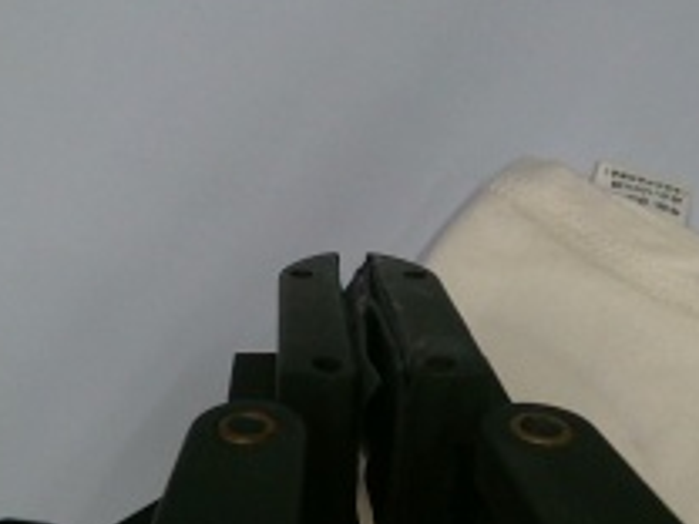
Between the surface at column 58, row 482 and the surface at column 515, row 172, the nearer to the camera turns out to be the surface at column 58, row 482.
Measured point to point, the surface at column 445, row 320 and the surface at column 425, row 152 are 8.5 cm apart.
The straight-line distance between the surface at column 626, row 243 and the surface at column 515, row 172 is 2.8 cm.
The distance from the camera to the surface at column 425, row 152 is 17.1 cm.
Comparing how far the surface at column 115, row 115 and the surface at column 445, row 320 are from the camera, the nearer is the surface at column 445, row 320.
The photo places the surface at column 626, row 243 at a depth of 15.9 cm.
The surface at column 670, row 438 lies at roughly 14.2 cm from the camera.
